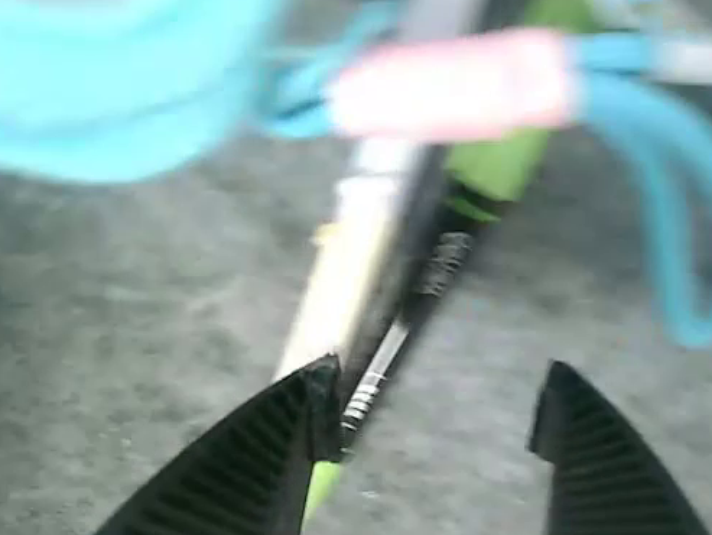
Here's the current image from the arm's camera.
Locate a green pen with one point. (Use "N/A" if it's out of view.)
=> [501, 168]
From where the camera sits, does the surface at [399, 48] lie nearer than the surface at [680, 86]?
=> yes
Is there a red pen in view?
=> no
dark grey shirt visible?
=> no
